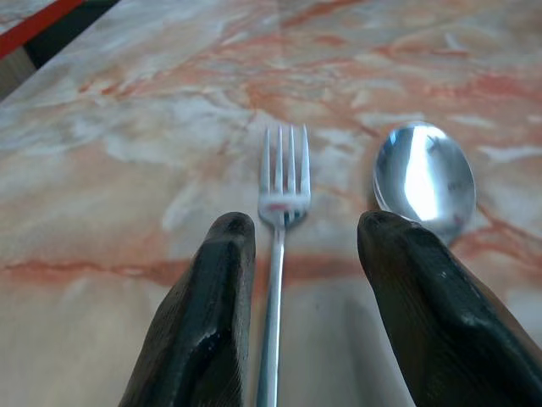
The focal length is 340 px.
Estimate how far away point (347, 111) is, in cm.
19.1
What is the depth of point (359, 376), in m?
0.097
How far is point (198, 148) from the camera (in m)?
0.180
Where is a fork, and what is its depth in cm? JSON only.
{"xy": [284, 203], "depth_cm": 14.4}
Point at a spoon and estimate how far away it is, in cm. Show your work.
Position in the image: (423, 178)
Opposite edges: (379, 151), (475, 204)
Apparent size = √((475 - 379)² + (204 - 151)²) = 110 px
Real size ≈ 4.0 cm
Depth = focal length × real size / apparent size = 340 × 4.0 / 110 = 12.4 cm
